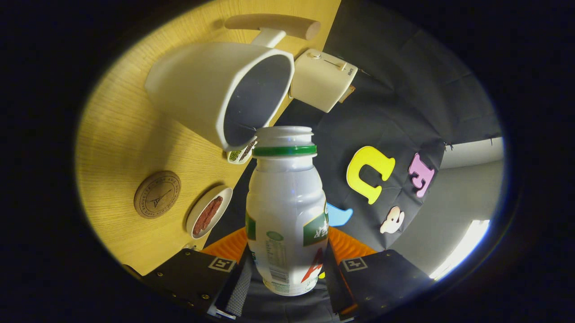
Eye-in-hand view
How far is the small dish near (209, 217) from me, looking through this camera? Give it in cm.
33.9 centimeters.

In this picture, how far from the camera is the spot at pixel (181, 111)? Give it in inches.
2.4 inches.

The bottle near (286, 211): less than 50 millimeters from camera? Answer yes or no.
No.

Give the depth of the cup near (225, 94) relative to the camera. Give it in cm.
4.8 centimeters.

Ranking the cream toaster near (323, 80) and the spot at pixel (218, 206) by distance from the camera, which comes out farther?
The spot at pixel (218, 206).

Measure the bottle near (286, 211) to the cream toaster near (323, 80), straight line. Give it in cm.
39.0 centimeters.

